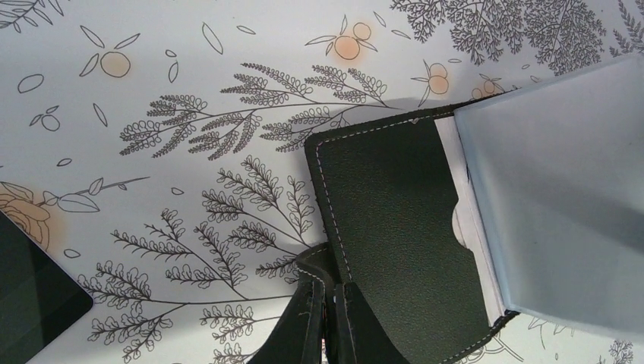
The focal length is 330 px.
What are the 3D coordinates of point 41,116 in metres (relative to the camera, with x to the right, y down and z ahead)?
(-0.092, -0.021, 0.106)

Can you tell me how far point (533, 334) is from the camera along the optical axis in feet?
0.531

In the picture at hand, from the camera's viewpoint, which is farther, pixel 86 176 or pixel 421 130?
pixel 421 130

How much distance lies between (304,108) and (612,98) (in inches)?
4.14

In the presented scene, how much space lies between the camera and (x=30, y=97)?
106mm

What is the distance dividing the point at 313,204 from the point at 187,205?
0.047m

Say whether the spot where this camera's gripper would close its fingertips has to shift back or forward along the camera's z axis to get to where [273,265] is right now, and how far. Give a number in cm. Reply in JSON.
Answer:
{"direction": "forward", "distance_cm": 3.0}

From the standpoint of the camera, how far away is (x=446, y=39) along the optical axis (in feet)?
0.517

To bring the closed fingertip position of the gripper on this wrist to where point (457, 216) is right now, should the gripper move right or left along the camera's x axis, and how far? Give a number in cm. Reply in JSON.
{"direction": "right", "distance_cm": 5.7}

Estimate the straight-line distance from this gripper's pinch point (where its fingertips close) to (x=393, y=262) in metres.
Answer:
0.043

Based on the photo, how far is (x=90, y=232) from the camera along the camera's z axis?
0.355 ft

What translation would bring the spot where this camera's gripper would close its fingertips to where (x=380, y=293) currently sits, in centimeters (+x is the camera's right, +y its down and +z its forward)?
(2.0, 0.9, 3.2)

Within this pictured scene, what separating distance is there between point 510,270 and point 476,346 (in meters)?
0.036

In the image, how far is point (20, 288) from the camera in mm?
101

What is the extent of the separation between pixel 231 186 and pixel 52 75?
6.9 centimetres

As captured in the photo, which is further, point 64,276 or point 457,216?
point 457,216

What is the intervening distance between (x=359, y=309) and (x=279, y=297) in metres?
0.060

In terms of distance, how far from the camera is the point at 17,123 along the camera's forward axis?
0.104 metres

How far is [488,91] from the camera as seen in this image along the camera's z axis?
0.535 feet

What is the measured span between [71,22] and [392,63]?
122 millimetres

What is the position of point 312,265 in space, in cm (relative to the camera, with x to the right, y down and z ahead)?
(-0.4, 3.2, 12.5)

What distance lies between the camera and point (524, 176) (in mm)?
133

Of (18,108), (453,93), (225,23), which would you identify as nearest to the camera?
(18,108)

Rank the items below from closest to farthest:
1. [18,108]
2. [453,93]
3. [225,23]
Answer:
[18,108] → [225,23] → [453,93]

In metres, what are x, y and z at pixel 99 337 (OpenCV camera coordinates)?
(-0.074, 0.052, 0.107)

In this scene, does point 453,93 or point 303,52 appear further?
point 453,93

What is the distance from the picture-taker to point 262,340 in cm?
12.2
